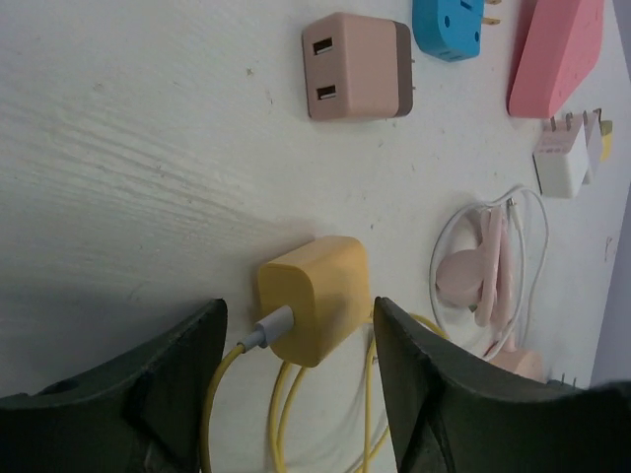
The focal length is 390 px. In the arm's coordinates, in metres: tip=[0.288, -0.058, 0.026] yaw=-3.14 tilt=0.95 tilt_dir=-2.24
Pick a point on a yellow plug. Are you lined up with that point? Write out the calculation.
Yellow plug: at (318, 280)
Where the gripper would land if it went straight down: (300, 303)
Error right in the image ≈ -0.001 m
Error up in the image ≈ 0.012 m
Image right, in the arm's axes = (cos(yaw), sin(yaw)) = (cos(-3.14), sin(-3.14)) = (-1.000, -0.002)
Image up, in the arm's axes = (-sin(yaw), cos(yaw)) = (0.002, -1.000)
Move = error right · image right + error up · image up = -0.001 · (-1.000, -0.002) + 0.012 · (0.002, -1.000) = (0.001, -0.012) m
New position = tip + move = (0.288, -0.058) + (0.001, -0.012) = (0.289, -0.070) m
Length of the move = √(0.001² + (-0.012)²) = 0.012 m
Lined up (within 0.02 m)? 0.012 < 0.02, so yes
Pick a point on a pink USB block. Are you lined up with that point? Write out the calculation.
Pink USB block: at (562, 49)
Where the gripper would land if it went straight down: (300, 303)
Error right in the image ≈ 0.241 m
Error up in the image ≈ 0.145 m
Image right, in the arm's axes = (cos(yaw), sin(yaw)) = (cos(-3.14), sin(-3.14)) = (-1.000, -0.002)
Image up, in the arm's axes = (-sin(yaw), cos(yaw)) = (0.002, -1.000)
Move = error right · image right + error up · image up = 0.241 · (-1.000, -0.002) + 0.145 · (0.002, -1.000) = (-0.241, -0.145) m
New position = tip + move = (0.288, -0.058) + (-0.241, -0.145) = (0.047, -0.203) m
Length of the move = √((-0.241)² + (-0.145)²) = 0.281 m
Lined up (within 0.02 m)? 0.281 ≥ 0.02, so no
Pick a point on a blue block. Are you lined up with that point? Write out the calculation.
Blue block: at (446, 25)
Where the gripper would land if it went straight down: (300, 303)
Error right in the image ≈ 0.114 m
Error up in the image ≈ 0.134 m
Image right, in the arm's axes = (cos(yaw), sin(yaw)) = (cos(-3.14), sin(-3.14)) = (-1.000, -0.002)
Image up, in the arm's axes = (-sin(yaw), cos(yaw)) = (0.002, -1.000)
Move = error right · image right + error up · image up = 0.114 · (-1.000, -0.002) + 0.134 · (0.002, -1.000) = (-0.114, -0.134) m
New position = tip + move = (0.288, -0.058) + (-0.114, -0.134) = (0.174, -0.192) m
Length of the move = √((-0.114)² + (-0.134)²) = 0.176 m
Lined up (within 0.02 m)? 0.176 ≥ 0.02, so no
